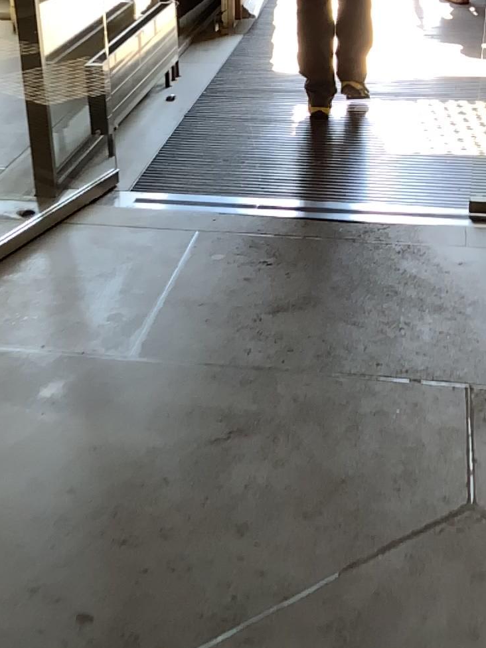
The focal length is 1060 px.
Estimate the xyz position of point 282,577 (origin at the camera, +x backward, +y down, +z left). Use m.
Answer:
(-2.11, 0.49, -0.08)

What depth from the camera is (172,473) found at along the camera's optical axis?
7.89 ft

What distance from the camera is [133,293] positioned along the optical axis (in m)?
3.17

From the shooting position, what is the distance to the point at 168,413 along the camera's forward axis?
8.57 ft

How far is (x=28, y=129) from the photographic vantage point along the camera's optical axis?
3.72 m

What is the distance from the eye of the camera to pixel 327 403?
8.67ft

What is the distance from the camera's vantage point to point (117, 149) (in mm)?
4249

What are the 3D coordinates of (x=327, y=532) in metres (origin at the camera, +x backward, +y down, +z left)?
(-2.22, 0.43, -0.17)

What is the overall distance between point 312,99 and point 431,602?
2796 millimetres

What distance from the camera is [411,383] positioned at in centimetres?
271

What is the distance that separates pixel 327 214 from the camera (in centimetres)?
366

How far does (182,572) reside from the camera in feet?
6.97

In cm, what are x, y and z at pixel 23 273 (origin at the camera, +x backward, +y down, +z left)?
(-331, -16, 69)
